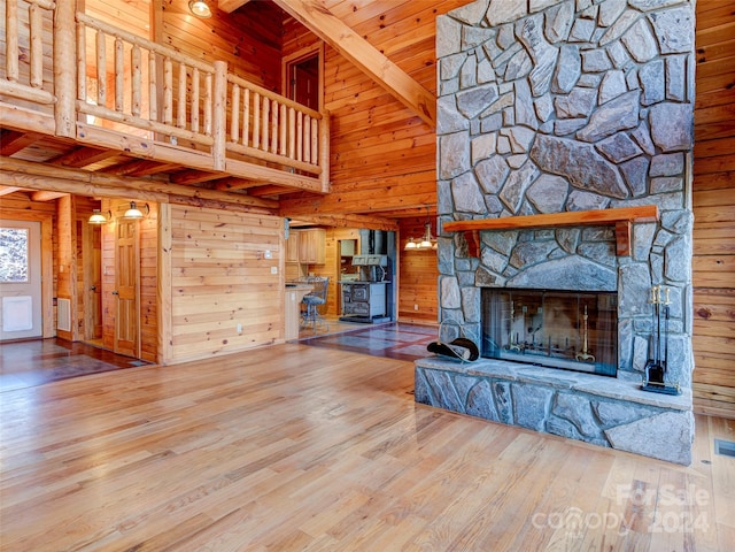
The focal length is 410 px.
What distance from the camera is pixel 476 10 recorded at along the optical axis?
3682 mm

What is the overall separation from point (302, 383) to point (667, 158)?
12.3 feet

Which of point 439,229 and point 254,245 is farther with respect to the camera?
point 254,245

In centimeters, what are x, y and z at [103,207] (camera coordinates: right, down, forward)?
(-403, -104, 629)

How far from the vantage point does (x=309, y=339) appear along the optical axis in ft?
23.1

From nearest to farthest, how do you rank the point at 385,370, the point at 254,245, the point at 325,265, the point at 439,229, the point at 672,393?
the point at 672,393 < the point at 439,229 < the point at 385,370 < the point at 254,245 < the point at 325,265

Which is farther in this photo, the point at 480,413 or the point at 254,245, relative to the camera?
the point at 254,245

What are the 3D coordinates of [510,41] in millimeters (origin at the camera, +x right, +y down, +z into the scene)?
(1220, -1995, 3512)

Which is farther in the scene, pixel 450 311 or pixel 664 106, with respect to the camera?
pixel 450 311

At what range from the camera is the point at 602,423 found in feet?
9.37

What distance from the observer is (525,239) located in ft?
11.4

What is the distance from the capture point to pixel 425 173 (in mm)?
4770

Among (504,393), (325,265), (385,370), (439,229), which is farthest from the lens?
(325,265)

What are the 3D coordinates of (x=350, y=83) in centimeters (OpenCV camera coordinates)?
(-22, -259, 554)

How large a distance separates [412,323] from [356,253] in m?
2.28

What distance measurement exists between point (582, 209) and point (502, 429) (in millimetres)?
1794

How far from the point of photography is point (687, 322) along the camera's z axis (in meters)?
2.82

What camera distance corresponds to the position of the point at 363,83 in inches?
212

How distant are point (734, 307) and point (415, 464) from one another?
2.91 metres

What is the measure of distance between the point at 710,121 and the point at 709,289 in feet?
4.48

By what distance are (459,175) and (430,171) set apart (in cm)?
99

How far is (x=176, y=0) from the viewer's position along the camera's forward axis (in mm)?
5273

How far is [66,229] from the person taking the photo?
23.6 ft
